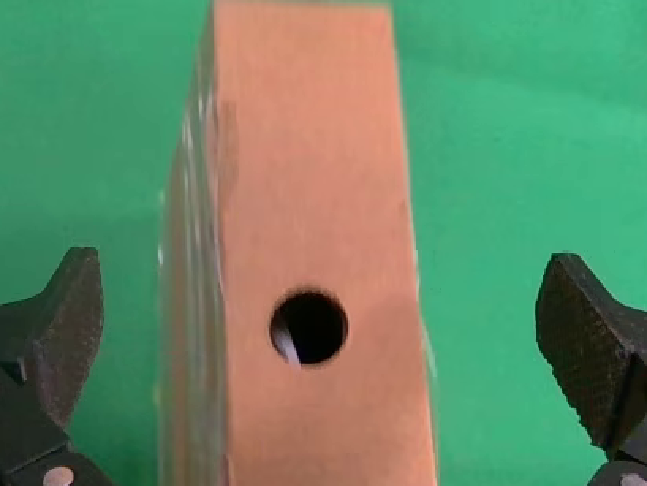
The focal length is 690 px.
Prompt: Which is the closer of the two, pixel x=48, y=168 or the box @ x=302, y=160?
Response: The box @ x=302, y=160

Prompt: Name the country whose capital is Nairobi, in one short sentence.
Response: Nairobi is the capital of Kenya.

Prompt: Which of these is closer to the viewer: pixel x=432, y=214 or pixel x=315, y=19?
Response: Pixel x=315, y=19

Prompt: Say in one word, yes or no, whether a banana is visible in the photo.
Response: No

Prompt: What depth would a depth sensor at the camera report for pixel x=578, y=2?
Response: Around 20.6 inches

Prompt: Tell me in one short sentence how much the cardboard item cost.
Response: I can't tell its price from the photo.

Prompt: From this vantage point, how far off is pixel x=586, y=35?
Response: Around 20.4 inches

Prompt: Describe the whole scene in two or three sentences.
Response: A brown cardboard box with a round hole in its face sits against a plain green surface. Clear, shiny plastic or tape appears along its left side. Two dark gripper fingers are visible at the left and right edges of the view.

